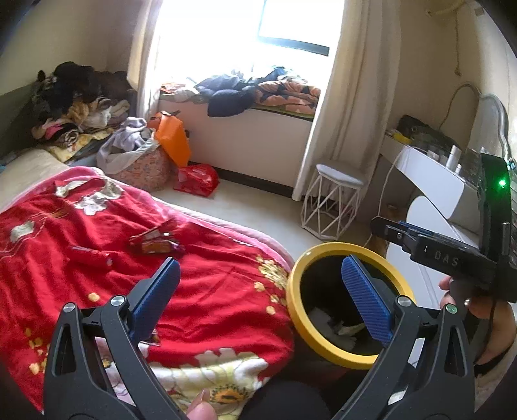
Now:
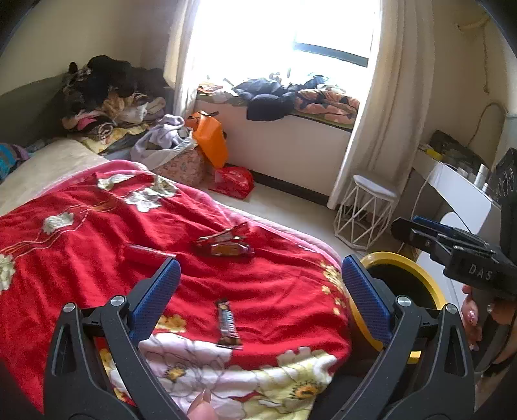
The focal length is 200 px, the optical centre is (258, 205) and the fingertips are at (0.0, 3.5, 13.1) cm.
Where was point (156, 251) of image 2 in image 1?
[94, 251]
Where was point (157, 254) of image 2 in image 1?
[94, 254]
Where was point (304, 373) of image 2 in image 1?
[224, 377]
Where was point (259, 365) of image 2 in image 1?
[179, 364]
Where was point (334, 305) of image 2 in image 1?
[268, 303]
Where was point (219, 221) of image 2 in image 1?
[153, 219]
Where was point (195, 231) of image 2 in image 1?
[130, 230]
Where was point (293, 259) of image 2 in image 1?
[226, 255]
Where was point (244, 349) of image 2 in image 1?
[163, 346]
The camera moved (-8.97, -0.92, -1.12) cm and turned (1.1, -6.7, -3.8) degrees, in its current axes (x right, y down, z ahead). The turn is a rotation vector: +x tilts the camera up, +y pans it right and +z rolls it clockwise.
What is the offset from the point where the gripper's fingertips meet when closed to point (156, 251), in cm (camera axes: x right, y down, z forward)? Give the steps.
Same point in image 1: (94, 251)
Lens distortion: too large to triangulate
Depth: about 28.1 cm
Right of the camera: about -16.2 cm
Down from the camera: about 7.3 cm
From the fingertips = (right, down, depth) - fingertips = (-16.2, 7.3, 28.1) - (0.0, 3.5, 13.1) = (-16.2, 3.8, 15.0) cm
Between the fingers? no
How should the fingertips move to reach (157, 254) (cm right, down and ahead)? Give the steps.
Same point in image 1: (94, 254)
Lens distortion: too large to triangulate
Depth: about 27.9 cm
Right of the camera: about -16.0 cm
Down from the camera: about 7.7 cm
From the fingertips = (right, down, depth) - fingertips = (-16.0, 7.7, 27.9) - (0.0, 3.5, 13.1) = (-16.0, 4.2, 14.8) cm
Between the fingers? no
